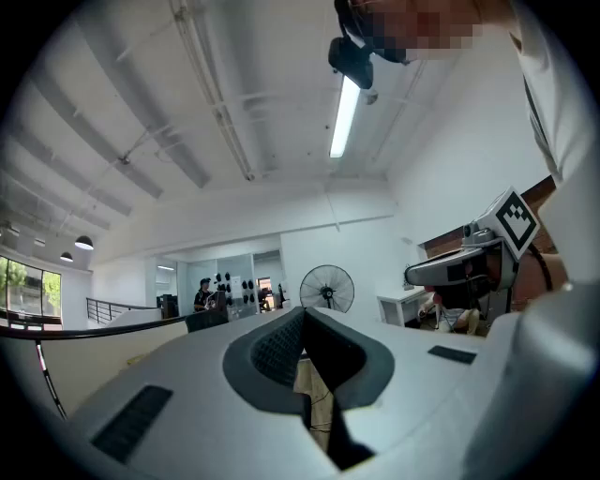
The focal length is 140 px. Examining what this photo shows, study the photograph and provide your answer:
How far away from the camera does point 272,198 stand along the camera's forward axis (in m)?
2.651

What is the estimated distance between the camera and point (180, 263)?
12.833ft

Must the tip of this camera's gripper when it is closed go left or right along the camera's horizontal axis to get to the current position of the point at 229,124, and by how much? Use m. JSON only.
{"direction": "left", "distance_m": 1.020}

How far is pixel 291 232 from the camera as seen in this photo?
2.492 m

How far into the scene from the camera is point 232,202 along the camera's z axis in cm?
263.7

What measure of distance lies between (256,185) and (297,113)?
1.557 meters

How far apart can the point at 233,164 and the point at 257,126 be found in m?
0.981

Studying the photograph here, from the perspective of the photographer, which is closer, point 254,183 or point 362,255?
point 362,255

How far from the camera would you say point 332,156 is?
1.877 m

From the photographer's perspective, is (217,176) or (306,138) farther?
(217,176)

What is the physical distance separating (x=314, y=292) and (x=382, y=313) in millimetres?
1332

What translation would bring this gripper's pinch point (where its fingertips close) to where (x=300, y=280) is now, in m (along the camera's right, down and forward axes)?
(-0.043, 0.650, 2.163)

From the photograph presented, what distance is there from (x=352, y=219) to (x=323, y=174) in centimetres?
112.5

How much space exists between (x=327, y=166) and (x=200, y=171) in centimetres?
266.9

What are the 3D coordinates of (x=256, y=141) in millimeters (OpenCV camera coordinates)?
(-769, -1618, 2030)

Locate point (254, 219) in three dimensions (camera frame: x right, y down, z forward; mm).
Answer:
(-885, -337, 2521)

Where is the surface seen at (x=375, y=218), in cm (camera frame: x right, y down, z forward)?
(141.4, -37.4, 256.6)

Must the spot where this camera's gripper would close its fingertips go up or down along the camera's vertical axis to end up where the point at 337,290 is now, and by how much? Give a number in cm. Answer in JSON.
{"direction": "down", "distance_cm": 69.2}

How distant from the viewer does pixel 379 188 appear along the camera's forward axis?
274.7 cm

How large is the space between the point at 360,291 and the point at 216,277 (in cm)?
414.8

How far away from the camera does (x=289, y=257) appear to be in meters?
2.382

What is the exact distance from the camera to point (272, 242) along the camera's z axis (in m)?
3.831

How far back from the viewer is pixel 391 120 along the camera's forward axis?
5.571ft

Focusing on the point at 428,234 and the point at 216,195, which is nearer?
the point at 428,234

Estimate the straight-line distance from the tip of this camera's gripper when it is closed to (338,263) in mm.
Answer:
2343
